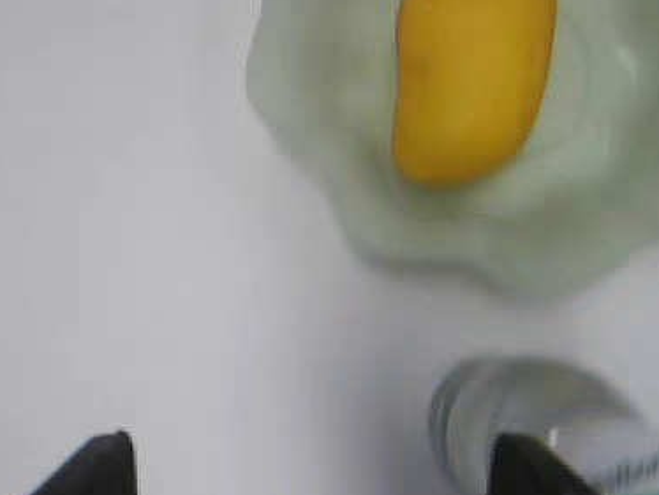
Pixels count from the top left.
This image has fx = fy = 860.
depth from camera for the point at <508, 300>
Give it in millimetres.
The z-distance from the camera to the point at <508, 300> is 380 millimetres.

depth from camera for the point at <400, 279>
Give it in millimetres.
The z-distance from the camera to the point at <400, 279> is 381 millimetres.

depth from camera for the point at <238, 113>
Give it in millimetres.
The z-distance from the camera to the point at <238, 113> is 391 millimetres.

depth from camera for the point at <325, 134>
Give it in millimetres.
The z-distance from the camera to the point at <325, 134> is 348 millimetres.

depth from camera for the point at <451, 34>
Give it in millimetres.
The z-distance from the camera to the point at <451, 34> is 343 millimetres.

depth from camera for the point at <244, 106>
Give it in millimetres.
The z-distance from the camera to the point at <244, 106> is 392 millimetres.

